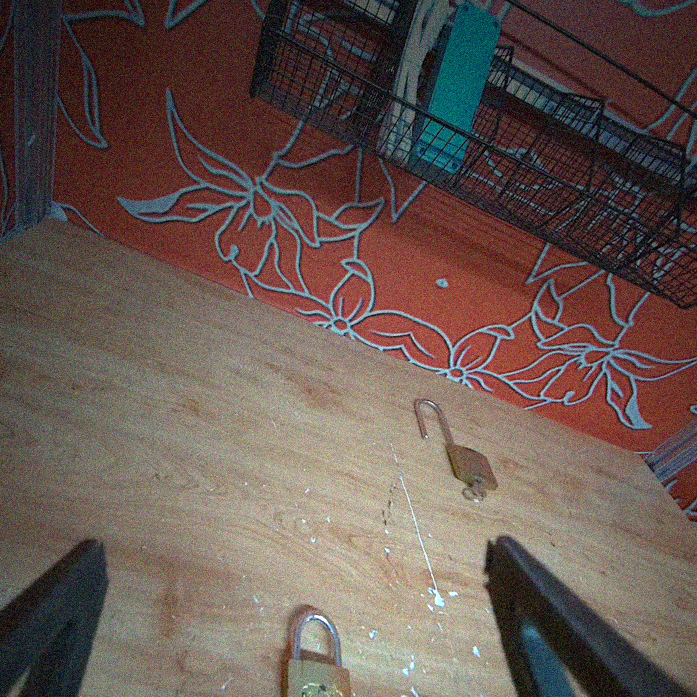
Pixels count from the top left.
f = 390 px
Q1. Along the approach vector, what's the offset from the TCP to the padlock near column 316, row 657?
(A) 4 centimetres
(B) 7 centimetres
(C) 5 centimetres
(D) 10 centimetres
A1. (D)

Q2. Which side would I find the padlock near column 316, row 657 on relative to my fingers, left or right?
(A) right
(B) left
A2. (A)

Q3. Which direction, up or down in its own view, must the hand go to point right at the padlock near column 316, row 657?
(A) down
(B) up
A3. (A)

